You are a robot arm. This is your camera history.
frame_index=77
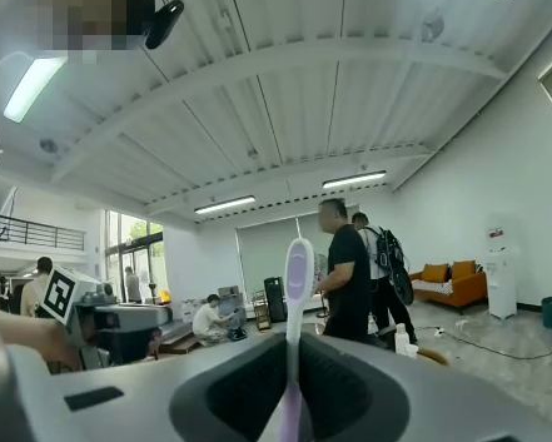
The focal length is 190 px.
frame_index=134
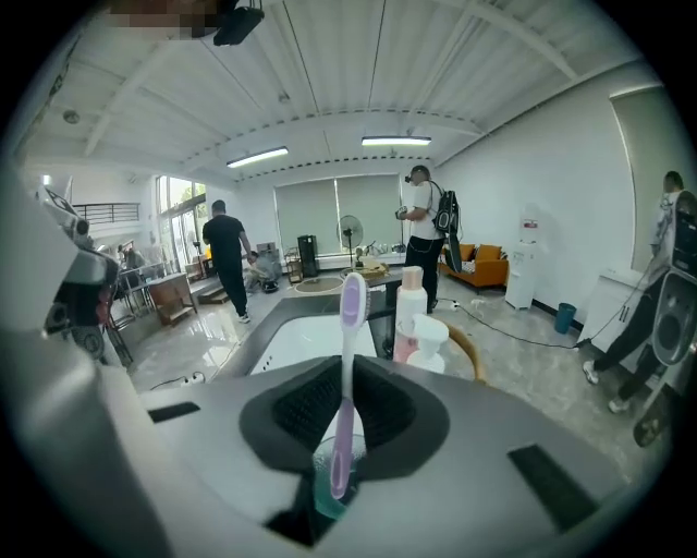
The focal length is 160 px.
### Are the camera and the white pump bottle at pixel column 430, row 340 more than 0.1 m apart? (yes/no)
yes

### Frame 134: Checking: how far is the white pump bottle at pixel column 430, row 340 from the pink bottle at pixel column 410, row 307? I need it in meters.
Best guess: 0.07 m.

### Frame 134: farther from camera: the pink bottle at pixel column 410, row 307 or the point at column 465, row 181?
The point at column 465, row 181.

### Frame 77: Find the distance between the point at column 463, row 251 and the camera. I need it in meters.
2.31 m or so.

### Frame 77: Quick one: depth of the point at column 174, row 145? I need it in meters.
About 2.21 m from the camera.

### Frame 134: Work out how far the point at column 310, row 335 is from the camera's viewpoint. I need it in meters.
Approximately 0.53 m.

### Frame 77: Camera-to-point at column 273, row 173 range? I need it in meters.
The depth is 3.14 m.

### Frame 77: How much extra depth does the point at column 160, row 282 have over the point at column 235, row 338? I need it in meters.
Around 2.28 m, I think.

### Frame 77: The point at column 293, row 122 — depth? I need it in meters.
The point at column 293, row 122 sits about 2.19 m away.

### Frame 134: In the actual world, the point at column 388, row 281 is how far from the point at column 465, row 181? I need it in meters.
Approximately 3.97 m.

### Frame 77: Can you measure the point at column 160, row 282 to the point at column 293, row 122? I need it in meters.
That's roughly 6.02 m.

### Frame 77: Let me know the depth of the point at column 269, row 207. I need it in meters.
It's about 5.13 m away.

